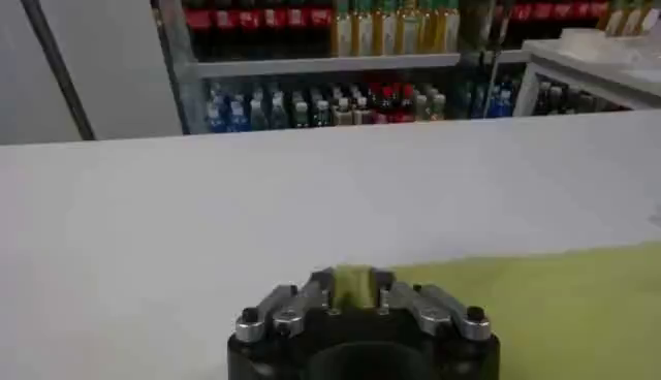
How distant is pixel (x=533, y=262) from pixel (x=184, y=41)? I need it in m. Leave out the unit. 1.086
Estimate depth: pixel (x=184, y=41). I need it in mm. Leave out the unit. 1010
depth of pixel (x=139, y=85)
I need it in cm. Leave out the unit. 153.7
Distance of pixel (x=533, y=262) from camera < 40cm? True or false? True
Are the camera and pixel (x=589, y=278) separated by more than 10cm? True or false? True
